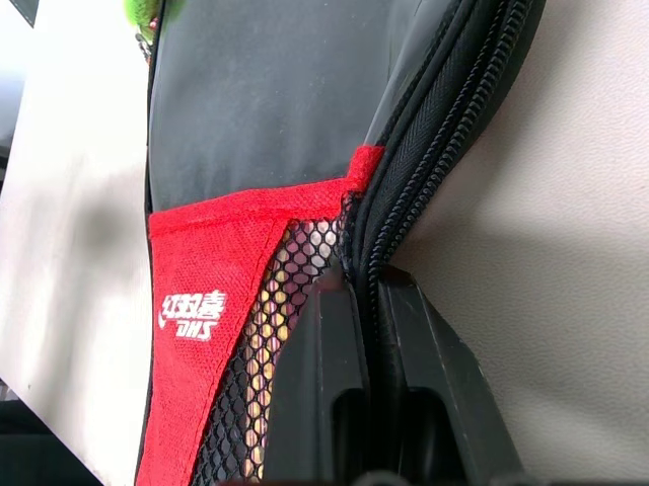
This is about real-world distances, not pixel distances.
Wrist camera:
> Straight-line distance, pixel (274, 99) to pixel (71, 436)?
Going straight from pixel (274, 99) to pixel (71, 436) covers 27.4 cm.
> Straight-line distance, pixel (579, 159) to pixel (402, 149)?
Going straight from pixel (579, 159) to pixel (402, 149) covers 3.9 cm.
> Straight-line distance, pixel (178, 310) to pixel (165, 107)?
Going straight from pixel (178, 310) to pixel (165, 107) covers 9.6 cm.
> Less than 5 cm between the lens and pixel (579, 159)? (Y/N)
N
> Say how much deeper pixel (165, 107) sits than pixel (274, 99).
Taking pixel (274, 99) as the reference, pixel (165, 107) is farther away by 4.4 cm.
> Can you tell how far pixel (402, 149) is from the camera?
The z-distance from the camera to pixel (402, 149) is 8.1 cm.
> Find the distance between pixel (381, 166) and the camera.
Relative to the camera, pixel (381, 166) sits at a depth of 8.4 cm.
> nearer the camera? pixel (178, 310) or pixel (71, 436)
Pixel (178, 310) and pixel (71, 436) differ in depth, and the closer of them is pixel (178, 310).
